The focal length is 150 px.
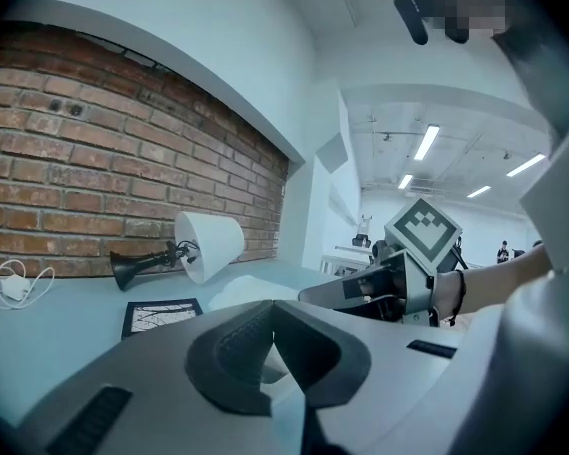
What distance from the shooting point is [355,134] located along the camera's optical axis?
2668mm

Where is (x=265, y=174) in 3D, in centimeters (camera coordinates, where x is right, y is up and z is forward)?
(-10.5, 29.9, 81.7)

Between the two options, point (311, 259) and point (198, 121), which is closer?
point (198, 121)

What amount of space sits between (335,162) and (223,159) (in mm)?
905

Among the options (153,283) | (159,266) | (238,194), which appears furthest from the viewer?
(238,194)

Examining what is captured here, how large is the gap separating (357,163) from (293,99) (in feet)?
12.388

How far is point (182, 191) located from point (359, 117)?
3.036 m

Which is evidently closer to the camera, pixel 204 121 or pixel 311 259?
pixel 204 121

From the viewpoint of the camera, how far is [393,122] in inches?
82.02

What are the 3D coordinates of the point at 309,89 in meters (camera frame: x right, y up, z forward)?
(0.211, 1.074, 0.930)

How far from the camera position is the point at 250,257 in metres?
0.791

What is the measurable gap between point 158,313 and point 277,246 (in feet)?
2.734

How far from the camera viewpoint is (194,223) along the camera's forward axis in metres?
0.327

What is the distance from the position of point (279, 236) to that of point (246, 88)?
829 mm

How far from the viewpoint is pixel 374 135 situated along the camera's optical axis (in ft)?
8.425

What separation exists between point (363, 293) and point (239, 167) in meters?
0.681

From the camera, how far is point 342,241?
3.475 metres

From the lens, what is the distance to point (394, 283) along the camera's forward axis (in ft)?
0.428

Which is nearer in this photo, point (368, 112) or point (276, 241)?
point (276, 241)

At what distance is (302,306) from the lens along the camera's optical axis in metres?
0.093

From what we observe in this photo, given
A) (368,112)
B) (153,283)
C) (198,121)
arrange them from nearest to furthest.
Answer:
(153,283), (198,121), (368,112)

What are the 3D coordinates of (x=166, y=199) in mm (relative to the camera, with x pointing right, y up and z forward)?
(-374, 90, 398)

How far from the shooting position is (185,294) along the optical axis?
0.322m
